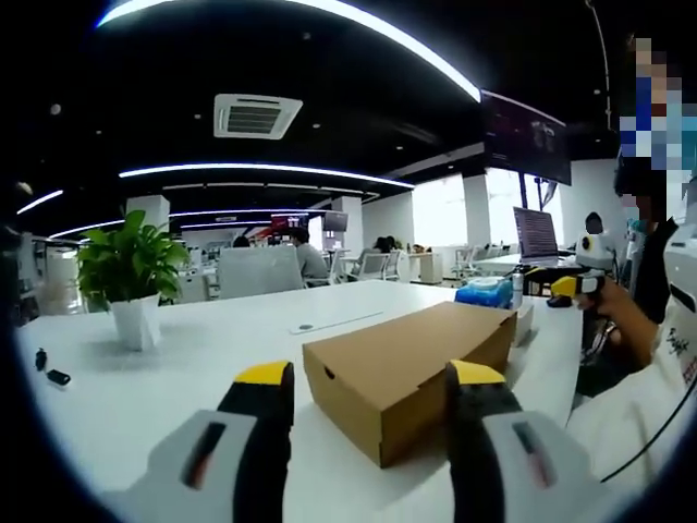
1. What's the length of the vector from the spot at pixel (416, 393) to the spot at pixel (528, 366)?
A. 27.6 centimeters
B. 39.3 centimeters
A
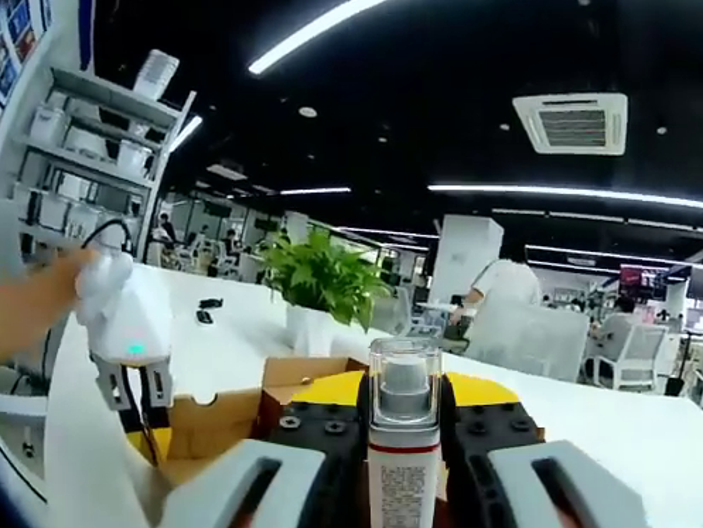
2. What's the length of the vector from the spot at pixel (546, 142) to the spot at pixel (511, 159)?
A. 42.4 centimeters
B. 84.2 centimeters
B
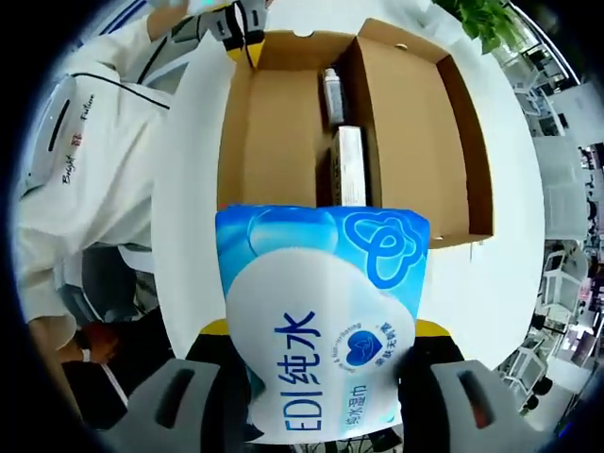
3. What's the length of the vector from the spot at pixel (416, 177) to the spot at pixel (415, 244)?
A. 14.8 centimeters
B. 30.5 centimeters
A
